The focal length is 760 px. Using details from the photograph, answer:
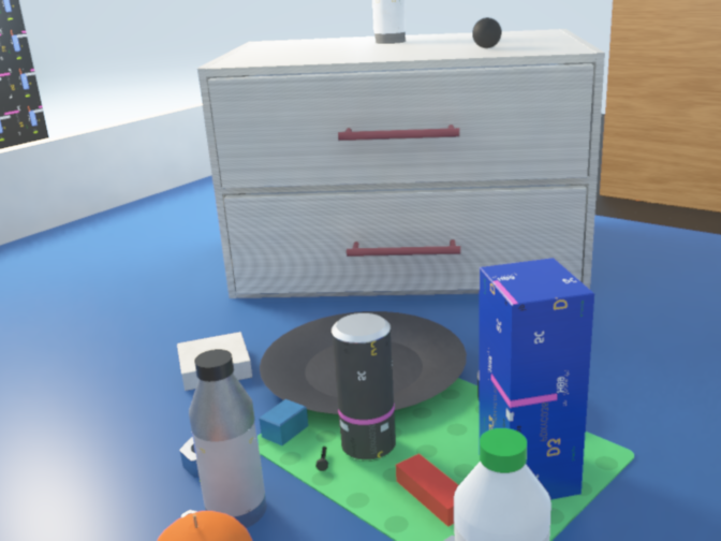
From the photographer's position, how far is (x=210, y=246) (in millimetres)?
1290

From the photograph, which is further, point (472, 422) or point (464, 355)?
point (464, 355)

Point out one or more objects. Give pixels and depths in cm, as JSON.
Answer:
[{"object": "block", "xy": [283, 422], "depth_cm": 74.2}, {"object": "bottle", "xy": [226, 440], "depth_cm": 61.1}, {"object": "ball", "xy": [486, 32], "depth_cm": 98.1}]

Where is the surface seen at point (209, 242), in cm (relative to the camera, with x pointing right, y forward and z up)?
(-25.8, 131.0, 4.9)

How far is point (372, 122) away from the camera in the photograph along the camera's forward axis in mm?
960

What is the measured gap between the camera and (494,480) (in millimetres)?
474

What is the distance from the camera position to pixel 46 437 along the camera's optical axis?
794 mm

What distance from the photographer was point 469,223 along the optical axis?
1001 millimetres

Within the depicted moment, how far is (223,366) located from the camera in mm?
600

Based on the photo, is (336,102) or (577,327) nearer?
(577,327)

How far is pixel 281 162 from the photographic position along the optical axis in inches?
39.01

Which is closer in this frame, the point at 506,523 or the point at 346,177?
the point at 506,523

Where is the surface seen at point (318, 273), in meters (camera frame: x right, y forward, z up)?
(-0.058, 1.048, -0.004)

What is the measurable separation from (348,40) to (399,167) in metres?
0.320

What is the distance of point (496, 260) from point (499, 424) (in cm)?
41.2

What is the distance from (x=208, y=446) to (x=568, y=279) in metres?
0.319

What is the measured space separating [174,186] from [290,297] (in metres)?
0.673

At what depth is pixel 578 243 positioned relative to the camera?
0.998m
